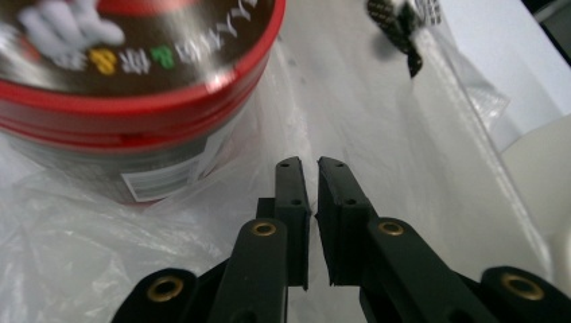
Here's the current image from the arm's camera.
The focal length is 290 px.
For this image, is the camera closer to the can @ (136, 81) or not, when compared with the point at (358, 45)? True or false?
True.
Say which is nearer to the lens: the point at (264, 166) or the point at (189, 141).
point at (189, 141)
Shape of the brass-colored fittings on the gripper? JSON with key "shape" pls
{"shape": "round, ring-like"}
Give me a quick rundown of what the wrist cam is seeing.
A black two-finger gripper reaches in from the bottom edge, with its fingertips close together. A round container with a red-rimmed lid sits at the upper left on crinkled clear plastic. There are some white items along the right side and a dark patterned scrap near the top.
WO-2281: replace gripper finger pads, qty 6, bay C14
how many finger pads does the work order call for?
6 finger pads
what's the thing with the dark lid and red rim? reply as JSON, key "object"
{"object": "round can or tub with a printed lid"}
